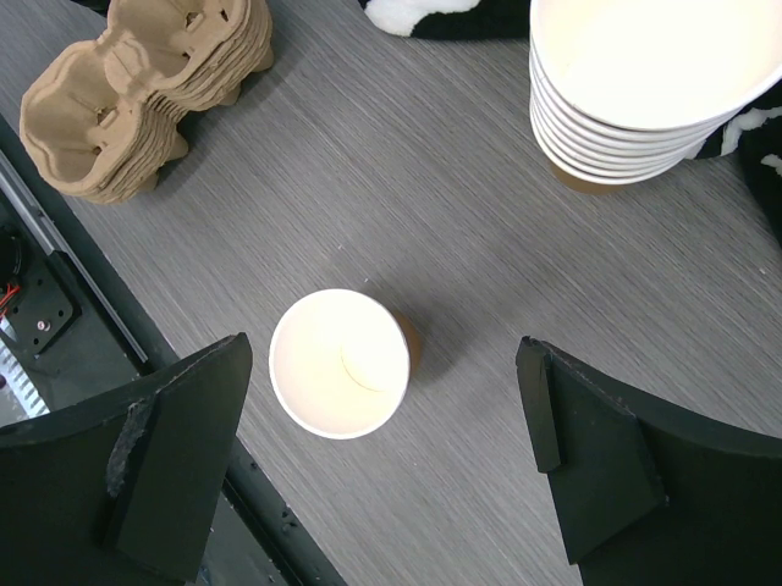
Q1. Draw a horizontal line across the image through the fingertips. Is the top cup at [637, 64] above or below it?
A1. above

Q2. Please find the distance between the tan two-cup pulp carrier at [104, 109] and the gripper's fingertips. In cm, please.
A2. around 38.4cm

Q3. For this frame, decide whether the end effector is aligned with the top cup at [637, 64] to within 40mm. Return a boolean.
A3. false

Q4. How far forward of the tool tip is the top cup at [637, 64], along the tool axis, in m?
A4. around 0.080m

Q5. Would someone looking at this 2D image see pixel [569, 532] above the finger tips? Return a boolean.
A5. false

